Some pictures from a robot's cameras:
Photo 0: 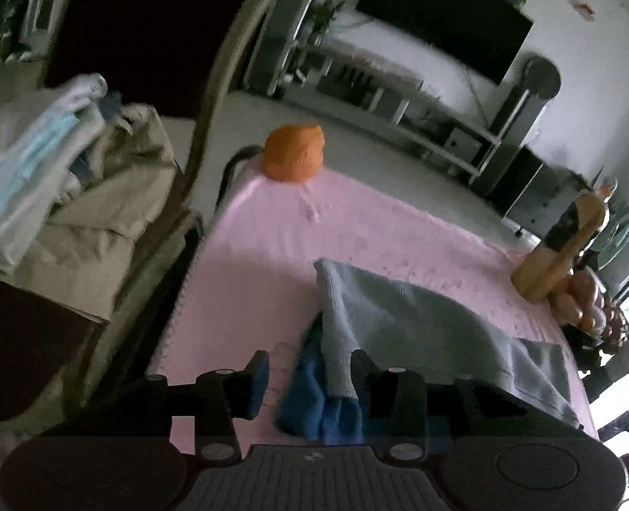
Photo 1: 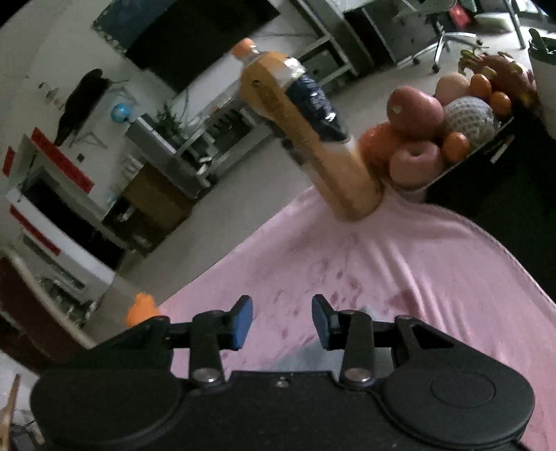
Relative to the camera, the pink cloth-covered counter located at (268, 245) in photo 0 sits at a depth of 38 cm.
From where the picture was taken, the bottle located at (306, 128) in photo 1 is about 29 cm away.
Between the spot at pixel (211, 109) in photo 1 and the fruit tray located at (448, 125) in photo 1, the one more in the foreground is the fruit tray located at (448, 125) in photo 1.
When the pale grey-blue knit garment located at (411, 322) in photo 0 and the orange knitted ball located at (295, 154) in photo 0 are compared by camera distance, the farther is the orange knitted ball.
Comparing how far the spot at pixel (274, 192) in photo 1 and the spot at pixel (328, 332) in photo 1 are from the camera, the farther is the spot at pixel (274, 192) in photo 1.
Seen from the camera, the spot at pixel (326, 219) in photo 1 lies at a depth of 42 cm.
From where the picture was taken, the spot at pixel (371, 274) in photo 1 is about 30 cm away.
